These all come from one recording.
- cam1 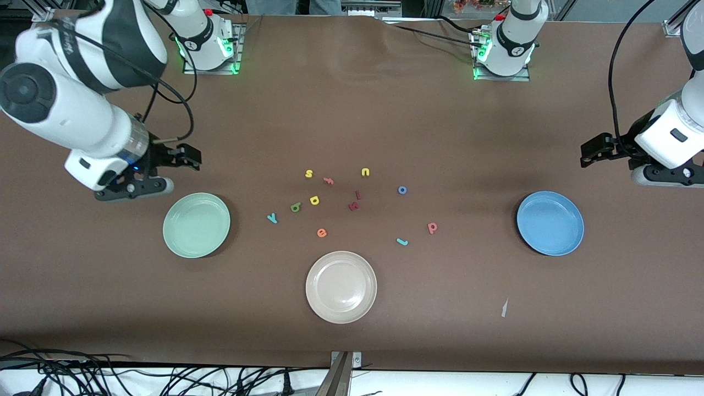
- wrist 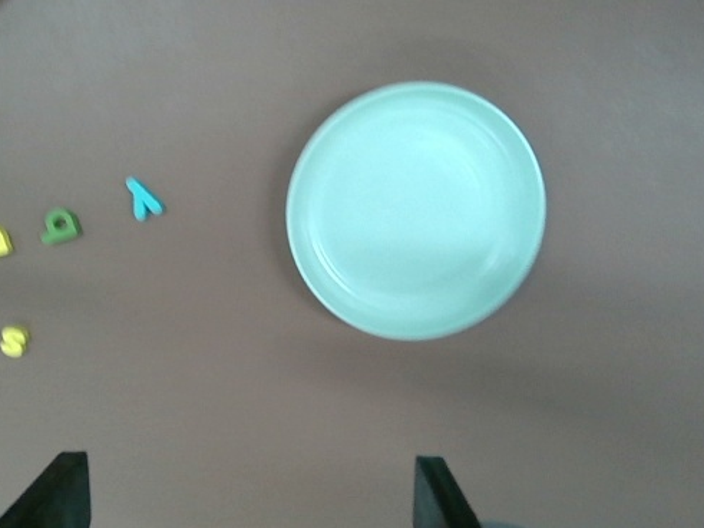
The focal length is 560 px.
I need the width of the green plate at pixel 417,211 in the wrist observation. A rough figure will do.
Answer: 8 inches
